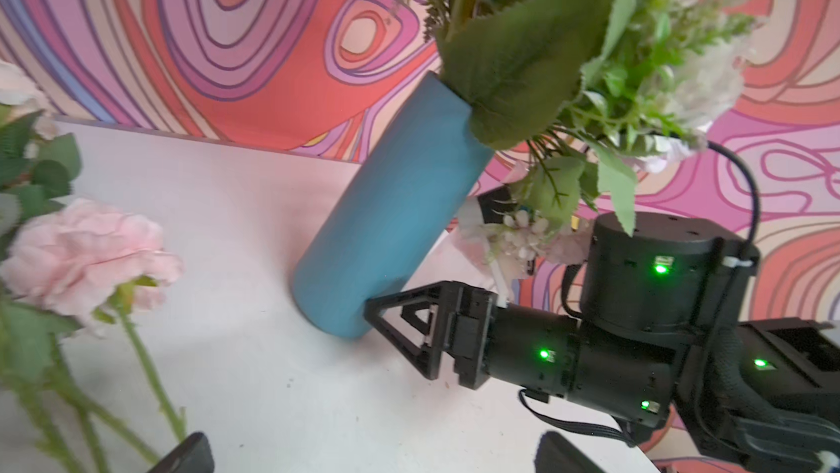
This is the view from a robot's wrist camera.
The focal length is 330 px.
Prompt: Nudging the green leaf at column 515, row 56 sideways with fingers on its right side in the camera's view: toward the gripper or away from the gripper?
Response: toward the gripper

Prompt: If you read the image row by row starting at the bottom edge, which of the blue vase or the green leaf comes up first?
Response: the blue vase

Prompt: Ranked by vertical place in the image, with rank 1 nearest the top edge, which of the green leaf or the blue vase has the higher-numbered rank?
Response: the blue vase

